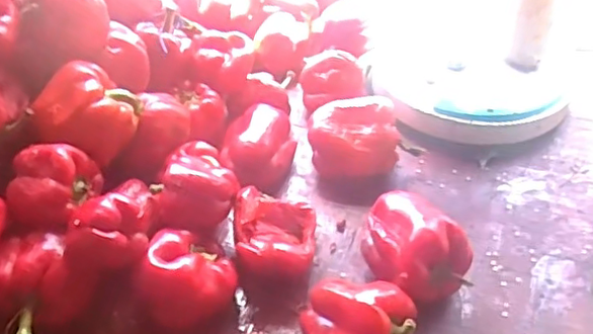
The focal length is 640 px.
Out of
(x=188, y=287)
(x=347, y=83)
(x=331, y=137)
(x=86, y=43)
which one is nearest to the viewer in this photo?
(x=188, y=287)

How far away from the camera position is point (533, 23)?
0.74m

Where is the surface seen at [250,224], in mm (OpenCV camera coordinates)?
(-42, 53, 586)

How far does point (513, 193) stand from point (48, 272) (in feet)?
1.56

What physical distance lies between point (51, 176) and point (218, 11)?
0.37 meters

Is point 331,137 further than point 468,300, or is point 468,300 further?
point 331,137

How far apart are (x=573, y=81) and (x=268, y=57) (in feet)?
1.29

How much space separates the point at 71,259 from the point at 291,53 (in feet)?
1.34

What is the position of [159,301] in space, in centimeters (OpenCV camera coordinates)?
(-11.5, 11.3, 53.4)

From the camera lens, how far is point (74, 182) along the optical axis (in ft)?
1.81

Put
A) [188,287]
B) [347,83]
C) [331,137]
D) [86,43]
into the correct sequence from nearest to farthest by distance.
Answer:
[188,287] → [86,43] → [331,137] → [347,83]

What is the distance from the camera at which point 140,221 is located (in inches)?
20.99

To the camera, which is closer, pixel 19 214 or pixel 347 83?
pixel 19 214

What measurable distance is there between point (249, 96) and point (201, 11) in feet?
0.53

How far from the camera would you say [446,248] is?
54.1 centimetres

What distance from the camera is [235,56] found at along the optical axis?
2.379 feet

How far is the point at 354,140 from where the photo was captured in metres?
0.67

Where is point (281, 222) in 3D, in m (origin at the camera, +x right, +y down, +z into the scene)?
(-0.014, 0.052, 0.604)

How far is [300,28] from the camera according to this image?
2.719ft

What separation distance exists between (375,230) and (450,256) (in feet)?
0.23

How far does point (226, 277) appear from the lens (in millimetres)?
560

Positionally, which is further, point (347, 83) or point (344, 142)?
point (347, 83)

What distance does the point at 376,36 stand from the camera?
2.763 feet
